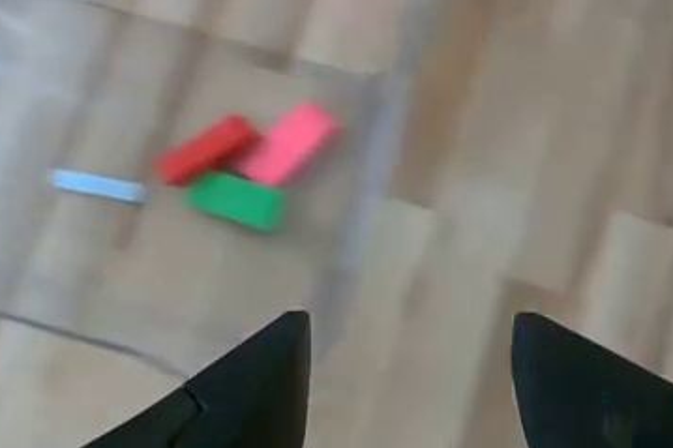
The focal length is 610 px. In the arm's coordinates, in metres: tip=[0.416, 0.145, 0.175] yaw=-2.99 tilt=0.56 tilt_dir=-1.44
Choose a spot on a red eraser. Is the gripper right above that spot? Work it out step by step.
Red eraser: at (231, 135)
Going straight down, the gripper lands at: (385, 359)
Error right in the image ≈ -0.072 m
Error up in the image ≈ 0.104 m
Image right, in the arm's axes = (cos(yaw), sin(yaw)) = (cos(-2.99), sin(-2.99)) = (-0.989, -0.151)
Image up, in the arm's axes = (-sin(yaw), cos(yaw)) = (0.151, -0.989)
Move = error right * image right + error up * image up = -0.072 * (-0.989, -0.151) + 0.104 * (0.151, -0.989) = (0.087, -0.092) m
New position = tip + move = (0.416, 0.145) + (0.087, -0.092) = (0.503, 0.053) m
Distance to move = sqrt(0.087^2 + (-0.092)^2) = 0.127 m
Lined up (within 0.02 m)? 0.127 >= 0.02, so no
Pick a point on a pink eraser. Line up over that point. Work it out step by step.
Pink eraser: at (297, 137)
Going straight down, the gripper lands at: (385, 359)
Error right in the image ≈ -0.042 m
Error up in the image ≈ 0.105 m
Image right, in the arm's axes = (cos(yaw), sin(yaw)) = (cos(-2.99), sin(-2.99)) = (-0.989, -0.151)
Image up, in the arm's axes = (-sin(yaw), cos(yaw)) = (0.151, -0.989)
Move = error right * image right + error up * image up = -0.042 * (-0.989, -0.151) + 0.105 * (0.151, -0.989) = (0.057, -0.098) m
New position = tip + move = (0.416, 0.145) + (0.057, -0.098) = (0.473, 0.047) m
Distance to move = sqrt(0.057^2 + (-0.098)^2) = 0.113 m
Lined up before moving (within 0.02 m)? 0.113 >= 0.02, so no
